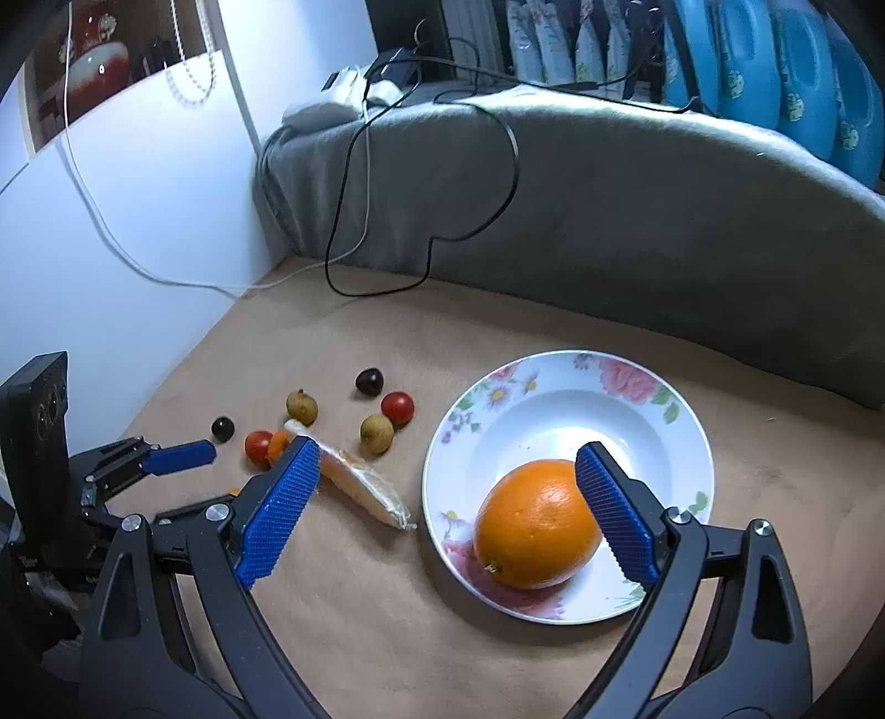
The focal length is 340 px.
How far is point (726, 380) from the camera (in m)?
0.212
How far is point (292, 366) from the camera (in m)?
0.325
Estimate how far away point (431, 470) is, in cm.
19.5
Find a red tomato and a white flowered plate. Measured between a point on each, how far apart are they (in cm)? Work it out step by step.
Red tomato: pixel (397, 405), depth ≈ 24.8 cm
White flowered plate: pixel (551, 402), depth ≈ 22.8 cm
Gap across the image ≈ 10.9 cm
Depth gap = 24.8 - 22.8 = 2.0 cm
Straight-line distance = √(gap across the image² + depth gap²) = √(10.9² + 2.0²) = 11.1 cm
